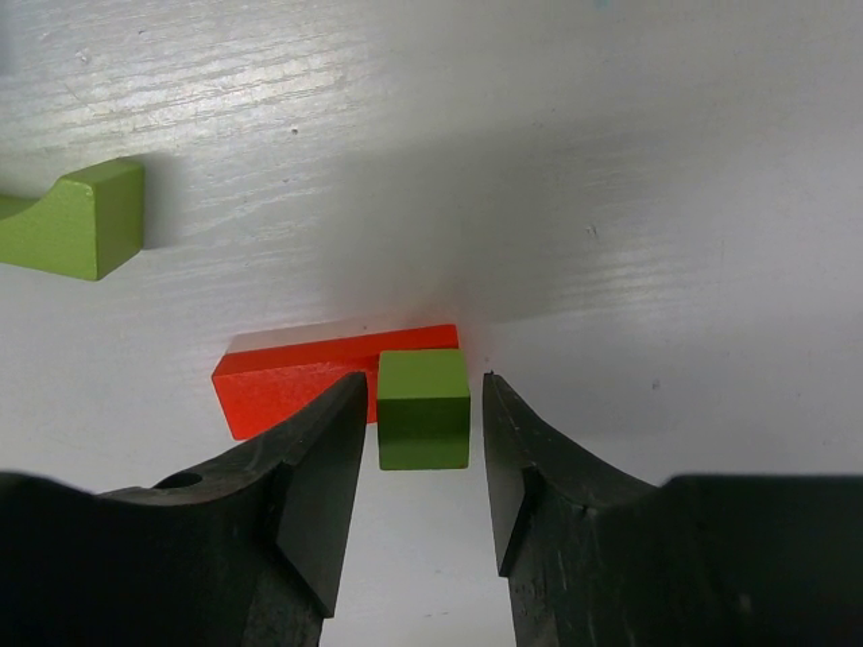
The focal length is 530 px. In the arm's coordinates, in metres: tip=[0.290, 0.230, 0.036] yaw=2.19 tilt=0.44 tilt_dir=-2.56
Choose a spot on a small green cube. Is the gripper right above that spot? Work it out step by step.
Small green cube: at (424, 394)
Spot straight below the gripper: (422, 387)
Gap right in the image ≈ 0.001 m
Gap up in the image ≈ 0.004 m
Image right, in the arm's axes = (cos(yaw), sin(yaw)) = (cos(2.19), sin(2.19)) = (-0.580, 0.814)
Image up, in the arm's axes = (-sin(yaw), cos(yaw)) = (-0.814, -0.580)
Move = gap right × image right + gap up × image up = 0.001 × (-0.580, 0.814) + 0.004 × (-0.814, -0.580) = (-0.004, -0.002) m
New position = tip + move = (0.290, 0.230) + (-0.004, -0.002) = (0.286, 0.228) m
Distance to move = √((-0.004)² + (-0.002)²) = 0.004 m
Lined up (within 0.02 m)? 0.004 < 0.02, so yes
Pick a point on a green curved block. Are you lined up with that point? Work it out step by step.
Green curved block: at (78, 232)
Spot straight below the gripper: (422, 387)
Gap right in the image ≈ -0.081 m
Gap up in the image ≈ 0.047 m
Image right, in the arm's axes = (cos(yaw), sin(yaw)) = (cos(2.19), sin(2.19)) = (-0.580, 0.814)
Image up, in the arm's axes = (-sin(yaw), cos(yaw)) = (-0.814, -0.580)
Move = gap right × image right + gap up × image up = -0.081 × (-0.580, 0.814) + 0.047 × (-0.814, -0.580) = (0.009, -0.093) m
New position = tip + move = (0.290, 0.230) + (0.009, -0.093) = (0.299, 0.137) m
Distance to move = √(0.009² + (-0.093)²) = 0.093 m
Lined up (within 0.02 m)? 0.093 ≥ 0.02, so no
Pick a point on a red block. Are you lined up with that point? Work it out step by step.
Red block: at (264, 384)
Spot straight below the gripper: (422, 387)
Gap right in the image ≈ -0.048 m
Gap up in the image ≈ -0.005 m
Image right, in the arm's axes = (cos(yaw), sin(yaw)) = (cos(2.19), sin(2.19)) = (-0.580, 0.814)
Image up, in the arm's axes = (-sin(yaw), cos(yaw)) = (-0.814, -0.580)
Move = gap right × image right + gap up × image up = -0.048 × (-0.580, 0.814) + (-0.005) × (-0.814, -0.580) = (0.032, -0.036) m
New position = tip + move = (0.290, 0.230) + (0.032, -0.036) = (0.322, 0.194) m
Distance to move = √(0.032² + (-0.036)²) = 0.048 m
Lined up (within 0.02 m)? 0.048 ≥ 0.02, so no
